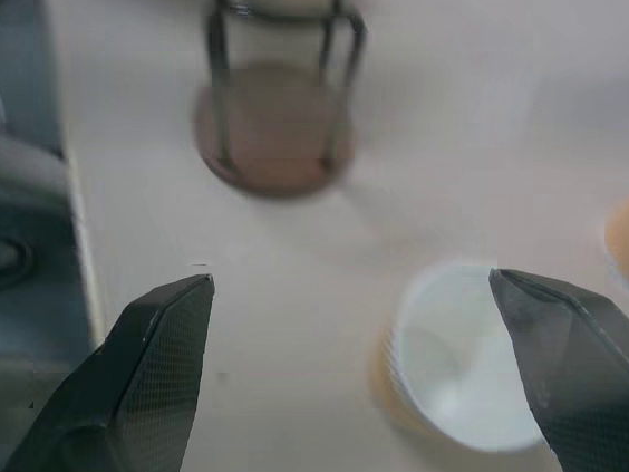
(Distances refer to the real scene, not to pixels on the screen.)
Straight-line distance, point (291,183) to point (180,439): 8.9 in.
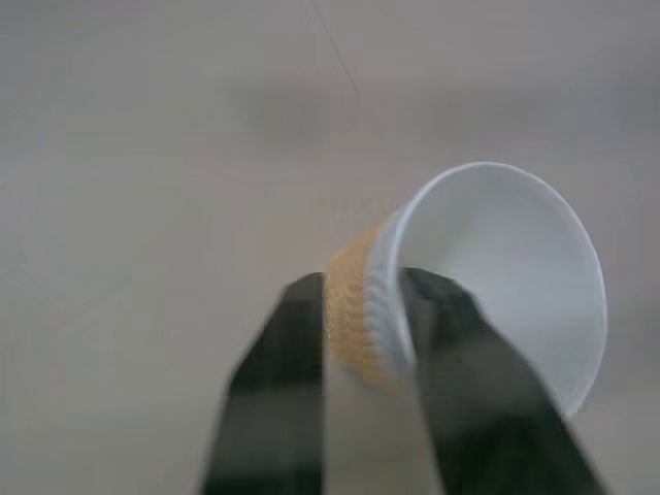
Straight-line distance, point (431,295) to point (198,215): 4.6 in.
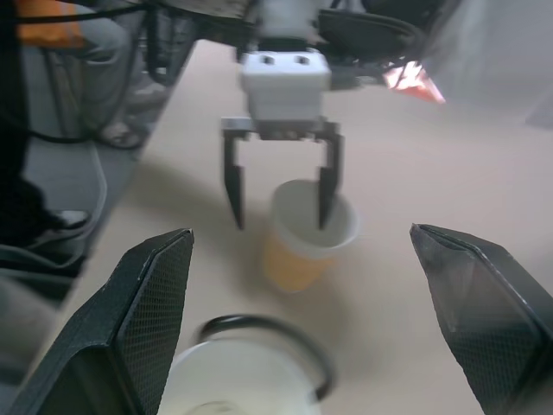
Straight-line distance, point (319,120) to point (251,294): 6.4 in.
